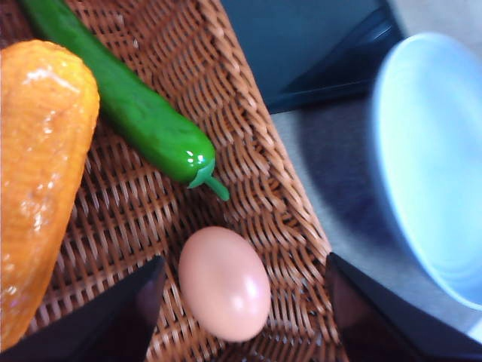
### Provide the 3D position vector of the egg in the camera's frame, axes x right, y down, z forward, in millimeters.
-13, 47, 167

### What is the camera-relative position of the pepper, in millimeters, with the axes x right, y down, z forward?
-41, -19, 176

